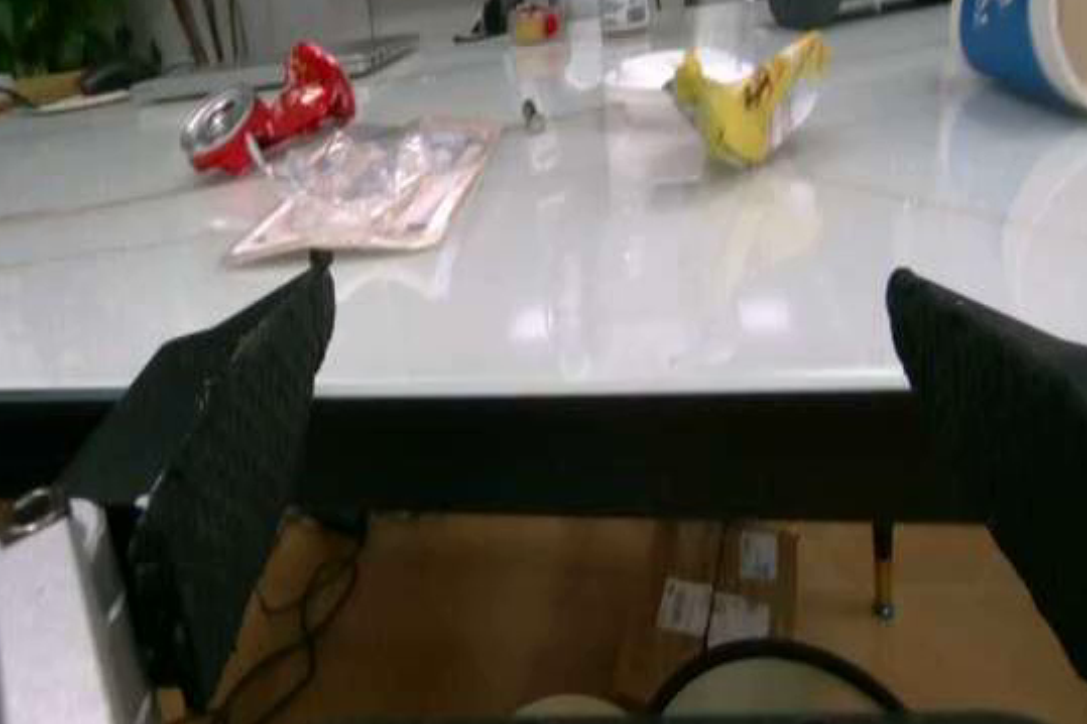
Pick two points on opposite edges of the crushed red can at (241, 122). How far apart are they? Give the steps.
Real size ≈ 11.2 cm
Edges: (187, 150), (342, 73)
Size in pixels = √((342 − 187)² + (150 − 73)²) = 173 px
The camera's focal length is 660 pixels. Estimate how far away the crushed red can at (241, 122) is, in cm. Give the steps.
Distance from the camera = focal length × real size ÷ size in pixels = 660 × 11.2 ÷ 173 = 42.7 cm
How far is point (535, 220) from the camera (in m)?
0.29
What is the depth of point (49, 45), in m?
2.36
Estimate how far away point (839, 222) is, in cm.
24.6
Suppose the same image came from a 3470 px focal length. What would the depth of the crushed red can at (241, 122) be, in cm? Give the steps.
Distance from the camera = focal length × real size ÷ size in pixels = 3470 × 11.2 ÷ 173 = 224.6 cm
